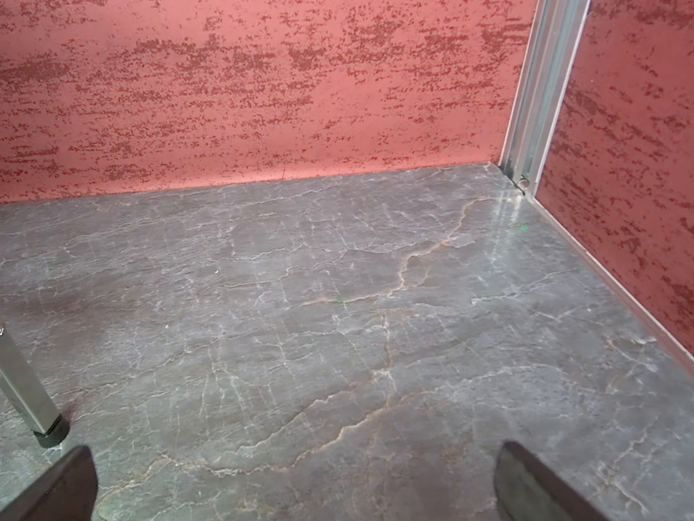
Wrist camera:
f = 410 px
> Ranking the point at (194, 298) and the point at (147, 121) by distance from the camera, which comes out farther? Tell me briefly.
The point at (147, 121) is the more distant one.
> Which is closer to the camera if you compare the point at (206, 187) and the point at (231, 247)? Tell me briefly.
Pretty sure it's the point at (231, 247).
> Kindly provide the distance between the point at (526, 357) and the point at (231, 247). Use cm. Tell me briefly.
Estimated: 23.6 cm.
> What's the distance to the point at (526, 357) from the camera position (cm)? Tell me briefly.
It's roughly 27.2 cm from the lens.
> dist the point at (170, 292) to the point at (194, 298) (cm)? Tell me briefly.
My estimate is 2.3 cm.
